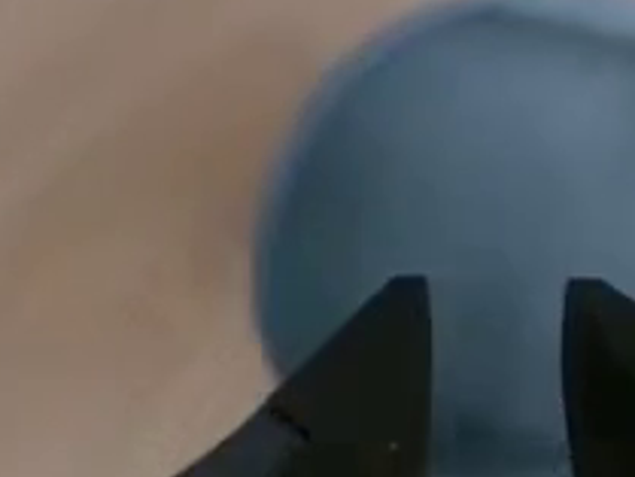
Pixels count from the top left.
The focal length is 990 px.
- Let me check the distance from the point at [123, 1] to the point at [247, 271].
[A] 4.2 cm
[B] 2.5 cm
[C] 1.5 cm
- A
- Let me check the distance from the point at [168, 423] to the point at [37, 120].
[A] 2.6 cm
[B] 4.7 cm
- B
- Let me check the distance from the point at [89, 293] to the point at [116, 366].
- 1.1 cm
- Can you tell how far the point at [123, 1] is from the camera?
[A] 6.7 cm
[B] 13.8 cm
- B
